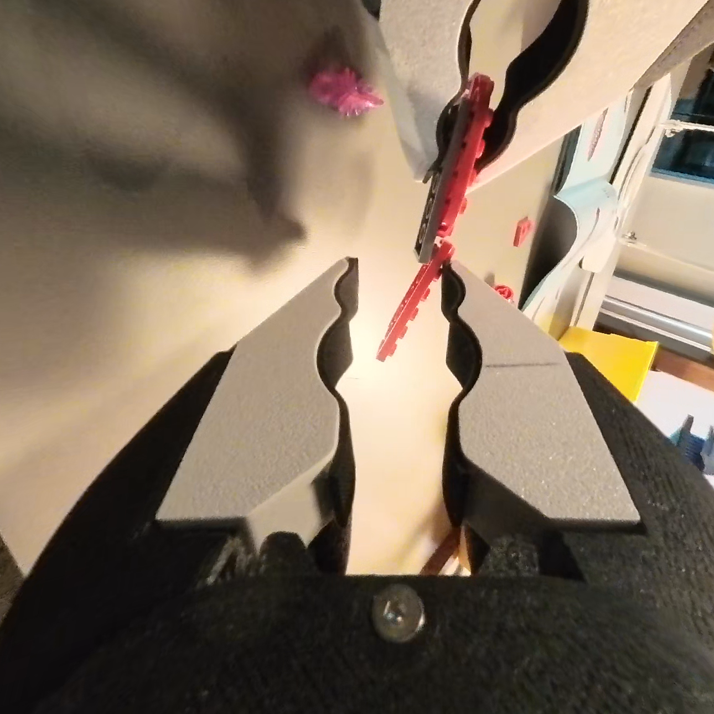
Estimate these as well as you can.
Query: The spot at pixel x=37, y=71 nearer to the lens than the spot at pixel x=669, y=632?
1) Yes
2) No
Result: 2) No
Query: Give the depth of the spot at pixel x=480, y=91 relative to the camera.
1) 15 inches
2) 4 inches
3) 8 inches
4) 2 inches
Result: 2) 4 inches
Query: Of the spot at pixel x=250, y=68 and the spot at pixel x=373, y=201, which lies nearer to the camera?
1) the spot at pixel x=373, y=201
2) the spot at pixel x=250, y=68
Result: 2) the spot at pixel x=250, y=68
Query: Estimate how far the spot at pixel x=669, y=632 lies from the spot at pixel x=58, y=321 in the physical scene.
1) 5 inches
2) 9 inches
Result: 1) 5 inches
